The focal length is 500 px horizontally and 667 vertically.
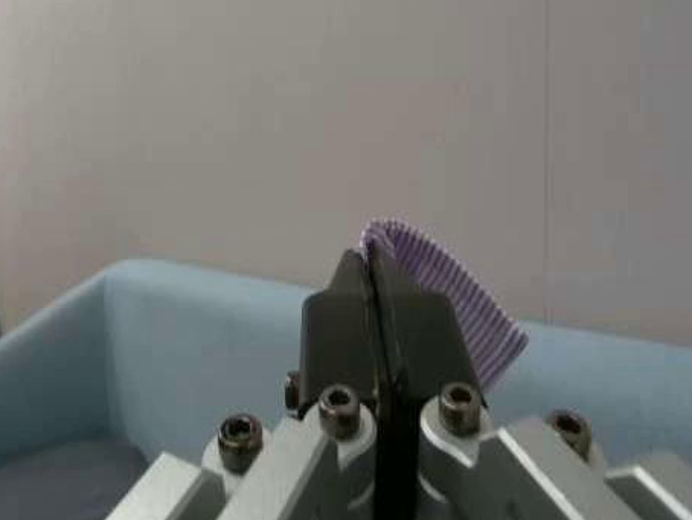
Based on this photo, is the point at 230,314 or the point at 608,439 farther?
the point at 230,314

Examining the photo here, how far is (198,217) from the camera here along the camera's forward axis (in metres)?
1.169

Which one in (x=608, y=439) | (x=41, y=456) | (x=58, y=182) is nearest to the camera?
(x=608, y=439)

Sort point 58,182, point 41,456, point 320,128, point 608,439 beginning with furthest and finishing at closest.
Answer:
point 58,182 > point 41,456 > point 320,128 > point 608,439

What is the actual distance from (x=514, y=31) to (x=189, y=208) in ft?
2.740

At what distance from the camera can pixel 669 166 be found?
0.509m

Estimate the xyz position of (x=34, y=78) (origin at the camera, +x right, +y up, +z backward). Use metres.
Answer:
(-1.251, 0.546, -1.923)

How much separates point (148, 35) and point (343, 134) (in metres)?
0.705

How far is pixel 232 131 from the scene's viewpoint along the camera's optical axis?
1.045 meters

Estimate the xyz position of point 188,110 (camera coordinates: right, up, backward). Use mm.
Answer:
(-374, 264, -1157)

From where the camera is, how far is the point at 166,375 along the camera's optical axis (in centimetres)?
113.3

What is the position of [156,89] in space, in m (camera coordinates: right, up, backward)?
(-0.488, 0.328, -1.251)

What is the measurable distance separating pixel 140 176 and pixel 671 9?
123.7 cm

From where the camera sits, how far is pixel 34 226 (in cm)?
215.5

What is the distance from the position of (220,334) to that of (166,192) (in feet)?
1.476

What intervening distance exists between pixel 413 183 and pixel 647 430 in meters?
0.387

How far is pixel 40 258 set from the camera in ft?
7.076

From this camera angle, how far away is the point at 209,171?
1.117 m

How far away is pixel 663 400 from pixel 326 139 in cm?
56.7

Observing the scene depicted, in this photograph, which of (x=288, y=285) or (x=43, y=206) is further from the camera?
(x=43, y=206)

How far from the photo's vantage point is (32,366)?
1.195m

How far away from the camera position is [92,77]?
152.4 centimetres

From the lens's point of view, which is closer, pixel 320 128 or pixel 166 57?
pixel 320 128
